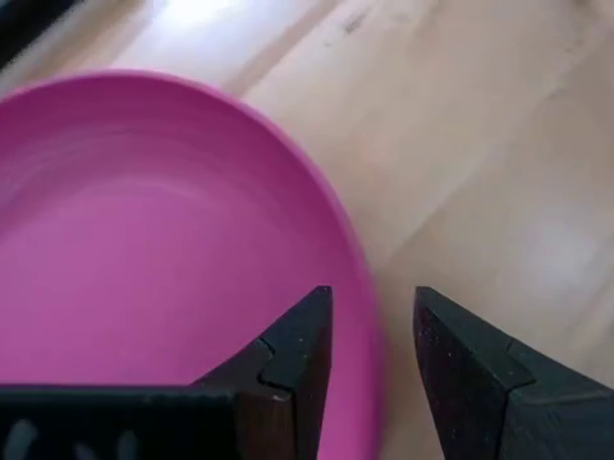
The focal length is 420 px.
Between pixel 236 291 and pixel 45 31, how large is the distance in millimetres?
152

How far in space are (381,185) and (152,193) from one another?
8.3 cm

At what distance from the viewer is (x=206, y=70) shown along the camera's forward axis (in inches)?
6.76

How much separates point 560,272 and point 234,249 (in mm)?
108

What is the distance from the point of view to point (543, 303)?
0.414 feet

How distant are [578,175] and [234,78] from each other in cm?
13.3

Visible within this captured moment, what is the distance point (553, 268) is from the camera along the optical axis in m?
0.13

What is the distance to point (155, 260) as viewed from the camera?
151mm

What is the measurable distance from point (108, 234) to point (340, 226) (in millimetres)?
87

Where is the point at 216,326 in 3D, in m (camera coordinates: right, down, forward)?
(-0.030, 0.032, 0.141)

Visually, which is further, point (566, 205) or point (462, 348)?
point (566, 205)

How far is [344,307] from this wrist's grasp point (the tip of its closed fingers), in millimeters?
22

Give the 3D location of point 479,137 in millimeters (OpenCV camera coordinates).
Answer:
(61, -33, 143)

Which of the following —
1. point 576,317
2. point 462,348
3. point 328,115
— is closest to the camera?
point 462,348

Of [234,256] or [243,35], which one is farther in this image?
[243,35]

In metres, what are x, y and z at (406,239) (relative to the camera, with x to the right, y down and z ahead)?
(0.034, 0.003, 0.140)

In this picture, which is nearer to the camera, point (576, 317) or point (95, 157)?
point (576, 317)

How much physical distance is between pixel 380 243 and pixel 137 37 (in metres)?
0.14

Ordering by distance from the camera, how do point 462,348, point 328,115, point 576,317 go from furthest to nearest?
point 328,115 > point 576,317 > point 462,348

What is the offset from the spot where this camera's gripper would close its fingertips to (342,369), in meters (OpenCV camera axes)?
(-0.008, 0.023, 0.018)

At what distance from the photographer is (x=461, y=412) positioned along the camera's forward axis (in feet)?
0.24

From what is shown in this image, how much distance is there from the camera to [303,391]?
0.206 ft

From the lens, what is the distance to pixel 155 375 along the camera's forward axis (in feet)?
0.47

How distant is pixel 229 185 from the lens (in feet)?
0.48

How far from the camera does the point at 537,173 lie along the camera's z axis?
0.446 feet

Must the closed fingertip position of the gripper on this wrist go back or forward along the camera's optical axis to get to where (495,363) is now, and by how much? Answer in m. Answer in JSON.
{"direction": "back", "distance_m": 0.045}

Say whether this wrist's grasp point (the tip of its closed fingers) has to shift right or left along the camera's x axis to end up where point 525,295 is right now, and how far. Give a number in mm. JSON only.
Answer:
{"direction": "right", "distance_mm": 51}
